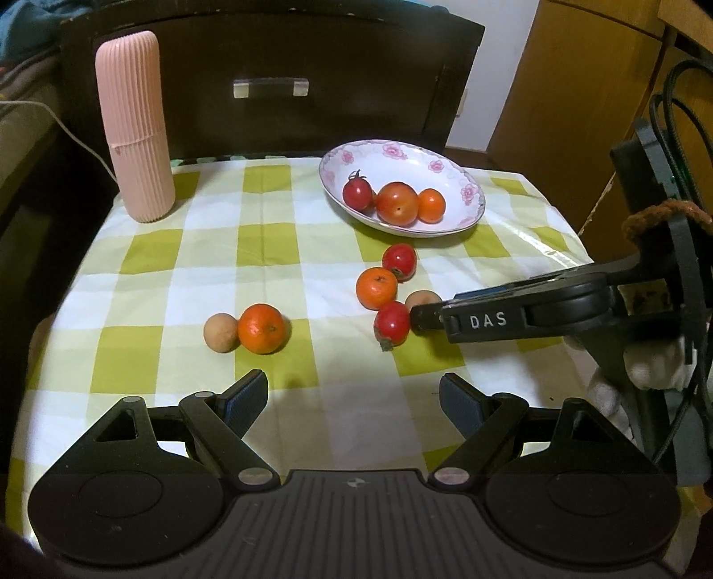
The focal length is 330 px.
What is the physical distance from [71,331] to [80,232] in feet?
0.512

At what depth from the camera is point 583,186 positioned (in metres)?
0.657

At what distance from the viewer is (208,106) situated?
1.102 feet

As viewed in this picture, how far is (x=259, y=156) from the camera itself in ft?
1.304

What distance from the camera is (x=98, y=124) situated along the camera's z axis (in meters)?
0.285

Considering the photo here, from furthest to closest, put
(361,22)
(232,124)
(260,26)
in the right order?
(232,124)
(361,22)
(260,26)

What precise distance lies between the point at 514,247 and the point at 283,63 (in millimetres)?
355

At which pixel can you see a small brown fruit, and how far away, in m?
(219, 333), 0.208 m

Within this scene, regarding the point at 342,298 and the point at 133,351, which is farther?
the point at 342,298

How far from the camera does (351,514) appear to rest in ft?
0.160

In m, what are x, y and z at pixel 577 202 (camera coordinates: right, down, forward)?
(0.566, -0.255, 0.688)

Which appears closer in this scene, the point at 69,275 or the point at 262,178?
the point at 69,275

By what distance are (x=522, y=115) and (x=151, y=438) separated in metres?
1.086

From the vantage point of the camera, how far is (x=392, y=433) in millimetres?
205

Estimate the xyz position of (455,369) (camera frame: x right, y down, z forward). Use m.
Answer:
(0.076, 0.052, 0.245)

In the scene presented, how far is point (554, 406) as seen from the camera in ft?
0.753

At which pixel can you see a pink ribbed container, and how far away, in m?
(136, 129), 0.213 m

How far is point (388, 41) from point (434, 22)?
0.232ft

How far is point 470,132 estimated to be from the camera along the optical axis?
921 mm
